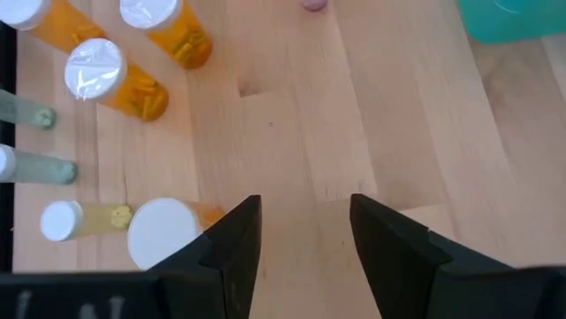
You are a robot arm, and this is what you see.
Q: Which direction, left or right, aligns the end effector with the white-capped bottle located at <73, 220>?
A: That's left.
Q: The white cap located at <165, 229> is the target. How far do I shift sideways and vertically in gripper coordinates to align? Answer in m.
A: The in-plane displacement from the gripper axis to the white cap located at <165, 229> amounts to 0.079 meters to the left and 0.040 meters down.
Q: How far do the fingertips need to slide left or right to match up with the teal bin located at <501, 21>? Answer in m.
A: For the teal bin located at <501, 21>: 0.140 meters to the right.
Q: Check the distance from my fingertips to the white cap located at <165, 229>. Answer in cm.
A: The white cap located at <165, 229> is 10.0 centimeters away.
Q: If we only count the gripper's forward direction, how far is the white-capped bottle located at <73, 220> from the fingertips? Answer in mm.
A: 60 millimeters more.
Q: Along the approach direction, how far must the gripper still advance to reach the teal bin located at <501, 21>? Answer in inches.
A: 4.7 inches more.
